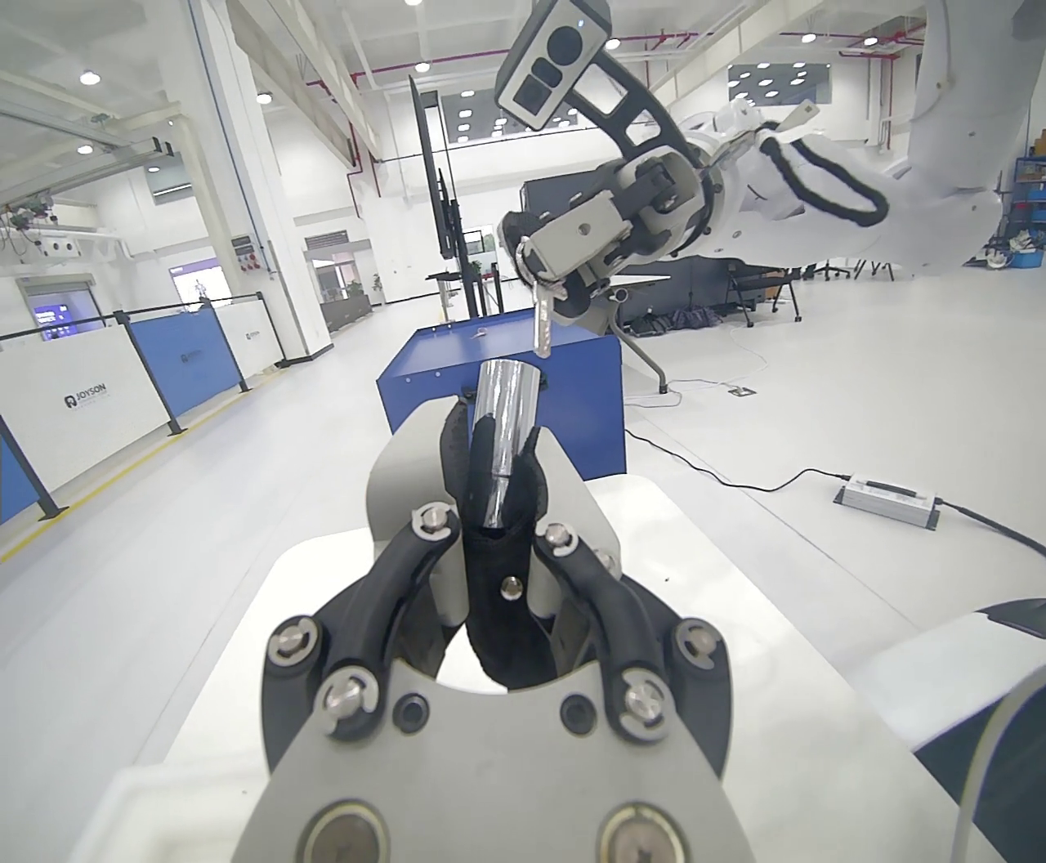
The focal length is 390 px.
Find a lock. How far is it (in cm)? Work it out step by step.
Location: (503, 407)
Edges: (491, 525), (511, 360)
Size in pixels = √((511 - 491)² + (525 - 360)²) = 166 px
Physical size ≈ 5.3 cm
Distance = focal length · physical size / size in pixels = 390 · 5.3 / 166 = 12.5 cm
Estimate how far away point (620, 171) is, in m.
0.193
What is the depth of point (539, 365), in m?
0.641
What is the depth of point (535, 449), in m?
0.123
